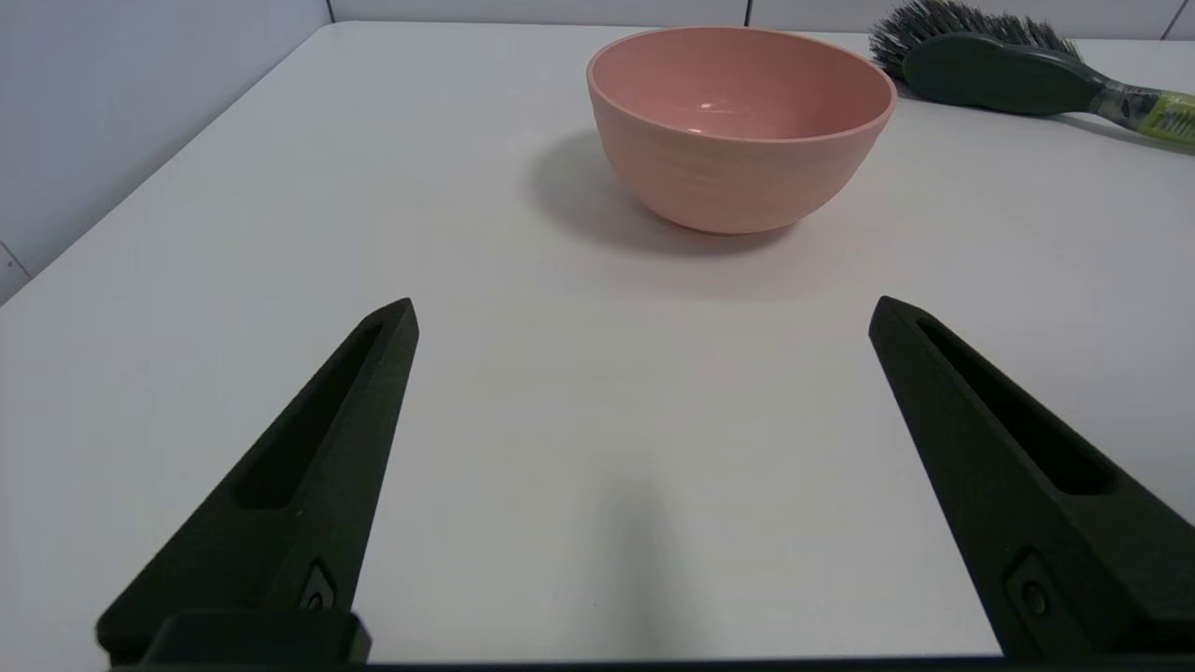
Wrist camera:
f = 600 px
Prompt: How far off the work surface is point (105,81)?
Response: 5.2 centimetres

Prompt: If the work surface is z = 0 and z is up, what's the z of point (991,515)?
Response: 10.5 centimetres

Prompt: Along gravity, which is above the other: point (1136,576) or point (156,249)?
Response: Point (1136,576)

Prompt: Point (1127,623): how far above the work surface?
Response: 11.6 centimetres

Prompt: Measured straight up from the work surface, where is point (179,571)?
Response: 11.7 centimetres

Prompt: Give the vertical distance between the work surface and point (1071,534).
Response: 11.6 centimetres

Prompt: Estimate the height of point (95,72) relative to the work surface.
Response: 5.8 centimetres

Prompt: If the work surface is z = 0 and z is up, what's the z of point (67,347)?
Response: 0.0 centimetres

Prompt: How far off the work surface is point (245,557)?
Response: 11.6 centimetres

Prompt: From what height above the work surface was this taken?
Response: 18.0 centimetres

